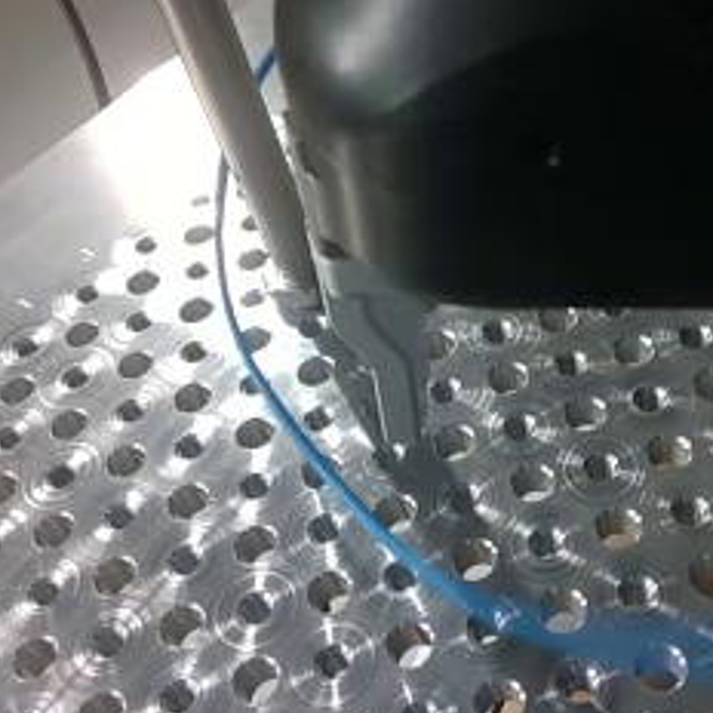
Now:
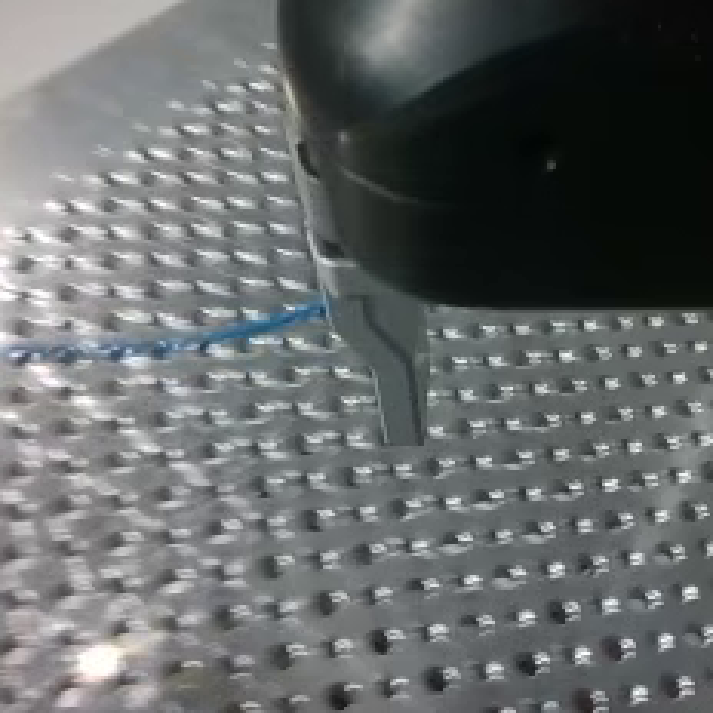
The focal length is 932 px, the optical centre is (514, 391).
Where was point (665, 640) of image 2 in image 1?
out of view
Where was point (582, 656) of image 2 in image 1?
out of view
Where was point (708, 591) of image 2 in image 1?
out of view
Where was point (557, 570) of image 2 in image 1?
out of view
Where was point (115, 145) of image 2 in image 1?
out of view
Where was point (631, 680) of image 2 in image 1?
out of view
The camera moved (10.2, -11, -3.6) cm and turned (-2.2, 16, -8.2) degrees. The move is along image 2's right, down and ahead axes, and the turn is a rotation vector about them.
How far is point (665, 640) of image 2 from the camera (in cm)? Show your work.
Match in image 1: out of view, so can't triangulate
Depth ≈ 29.4 cm
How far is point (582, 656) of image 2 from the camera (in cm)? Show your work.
Match in image 1: out of view, so can't triangulate
Depth ≈ 28.5 cm
